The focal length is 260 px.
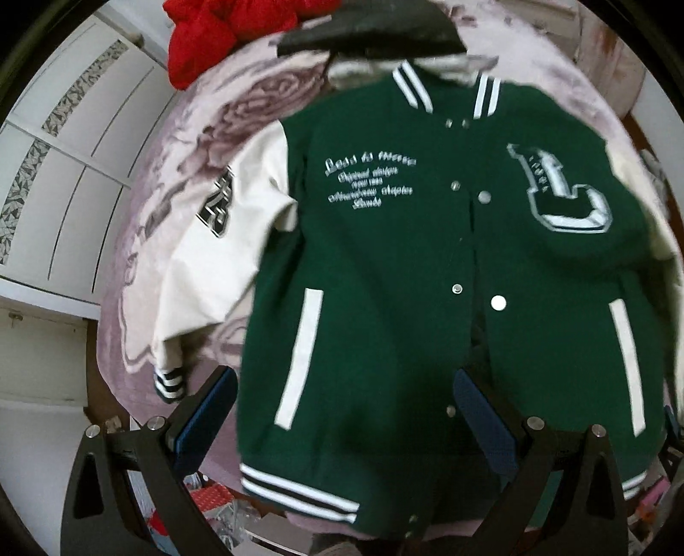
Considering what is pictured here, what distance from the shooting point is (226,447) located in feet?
0.99

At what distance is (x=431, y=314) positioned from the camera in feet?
0.76

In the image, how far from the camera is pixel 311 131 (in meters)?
0.34

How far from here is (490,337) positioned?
202 mm

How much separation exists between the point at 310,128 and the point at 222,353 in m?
0.35

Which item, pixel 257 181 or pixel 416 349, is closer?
pixel 416 349

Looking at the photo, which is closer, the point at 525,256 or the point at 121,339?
the point at 525,256

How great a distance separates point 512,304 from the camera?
0.661 ft

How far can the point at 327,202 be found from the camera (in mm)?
298

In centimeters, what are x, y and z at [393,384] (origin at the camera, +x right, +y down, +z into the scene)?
(4.4, 8.4, 22.1)

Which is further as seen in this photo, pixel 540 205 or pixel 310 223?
pixel 310 223

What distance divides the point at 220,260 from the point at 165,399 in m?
0.24

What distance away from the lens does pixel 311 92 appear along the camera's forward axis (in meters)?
0.42

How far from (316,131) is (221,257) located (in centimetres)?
23.1

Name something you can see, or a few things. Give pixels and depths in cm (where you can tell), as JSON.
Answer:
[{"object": "red garment", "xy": [209, 29]}, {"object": "green varsity jacket", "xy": [405, 264], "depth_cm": 25.2}, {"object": "pink rose-patterned blanket", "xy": [205, 141], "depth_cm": 49.8}]

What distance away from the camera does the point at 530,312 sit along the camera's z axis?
0.19 m

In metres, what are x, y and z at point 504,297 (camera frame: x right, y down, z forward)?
(0.144, 0.007, 0.206)

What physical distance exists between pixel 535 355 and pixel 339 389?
186mm
